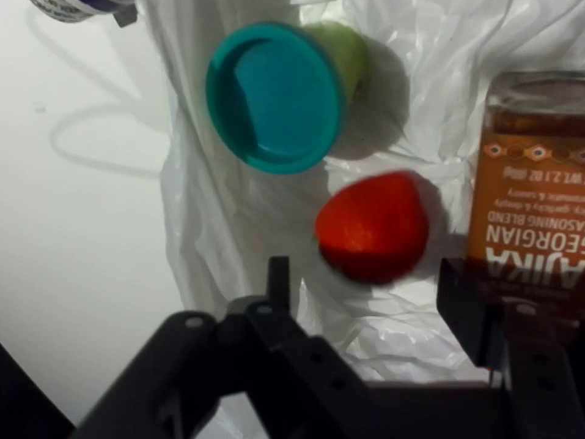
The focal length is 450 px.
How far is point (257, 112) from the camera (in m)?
0.160
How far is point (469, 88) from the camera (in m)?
0.169
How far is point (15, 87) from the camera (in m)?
0.305
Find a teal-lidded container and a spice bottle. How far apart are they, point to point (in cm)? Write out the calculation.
Teal-lidded container: at (277, 100), depth ~ 15.5 cm
Spice bottle: at (549, 199), depth ~ 13.2 cm
Gap in the image plane ~ 8.8 cm
Depth gap = 15.5 - 13.2 = 2.3 cm
Straight-line distance = sqrt(gap in the image plane**2 + depth gap**2) = sqrt(8.8**2 + 2.3**2) = 9.1 cm
